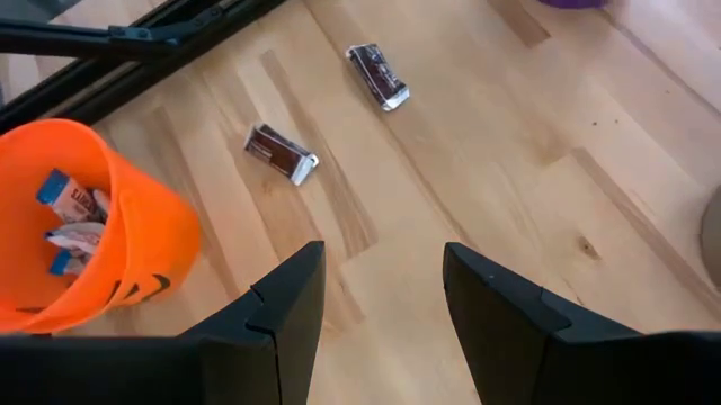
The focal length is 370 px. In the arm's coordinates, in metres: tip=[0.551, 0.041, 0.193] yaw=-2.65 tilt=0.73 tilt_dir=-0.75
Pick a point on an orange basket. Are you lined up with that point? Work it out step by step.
Orange basket: at (136, 270)
Spot straight below the gripper: (439, 300)
Error right in the image: about -0.201 m
Error up in the image: about 0.017 m
Image right, in the arm's axes = (cos(yaw), sin(yaw)) = (cos(-2.65), sin(-2.65)) = (-0.882, -0.472)
Image up, in the arm's axes = (-sin(yaw), cos(yaw)) = (0.472, -0.882)
Move = error right * image right + error up * image up = -0.201 * (-0.882, -0.472) + 0.017 * (0.472, -0.882) = (0.185, 0.080) m
New position = tip + move = (0.551, 0.041) + (0.185, 0.080) = (0.736, 0.121) m
Length of the move = sqrt(0.185^2 + 0.080^2) = 0.202 m
Lined up (within 0.02 m)? 0.202 >= 0.02, so no
